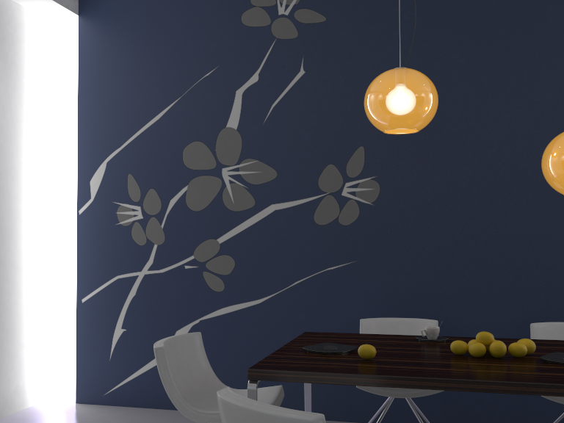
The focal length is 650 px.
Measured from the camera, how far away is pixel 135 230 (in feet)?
17.1

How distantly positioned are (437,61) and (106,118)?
264cm

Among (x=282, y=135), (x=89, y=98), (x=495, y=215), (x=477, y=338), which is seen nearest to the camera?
(x=477, y=338)

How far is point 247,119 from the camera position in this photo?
197 inches

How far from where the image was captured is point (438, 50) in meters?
4.67

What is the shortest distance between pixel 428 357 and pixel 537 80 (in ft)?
7.91

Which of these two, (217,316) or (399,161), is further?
(217,316)

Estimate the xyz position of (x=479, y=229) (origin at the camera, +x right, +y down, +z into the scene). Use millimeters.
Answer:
(1377, 125, 4548)

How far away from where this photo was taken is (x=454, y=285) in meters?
4.58

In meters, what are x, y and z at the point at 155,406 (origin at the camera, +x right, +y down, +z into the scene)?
(-1.00, 1.53, 5.11)

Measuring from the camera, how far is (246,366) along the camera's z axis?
4936mm

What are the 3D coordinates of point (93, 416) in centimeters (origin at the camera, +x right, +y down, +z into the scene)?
(-142, 155, 489)

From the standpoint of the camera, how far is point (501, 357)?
301 centimetres

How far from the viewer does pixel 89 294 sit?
5292 millimetres

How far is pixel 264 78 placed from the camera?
4985mm

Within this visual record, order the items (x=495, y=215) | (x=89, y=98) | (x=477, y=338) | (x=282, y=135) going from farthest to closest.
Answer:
(x=89, y=98) → (x=282, y=135) → (x=495, y=215) → (x=477, y=338)

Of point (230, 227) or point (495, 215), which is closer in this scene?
point (495, 215)

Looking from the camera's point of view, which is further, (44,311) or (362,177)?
(44,311)

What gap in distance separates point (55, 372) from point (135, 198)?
169cm

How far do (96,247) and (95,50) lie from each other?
1630 millimetres

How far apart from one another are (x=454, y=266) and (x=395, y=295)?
461 mm

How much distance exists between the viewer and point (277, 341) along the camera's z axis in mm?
4881

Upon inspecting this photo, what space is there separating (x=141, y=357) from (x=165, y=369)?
2.01m
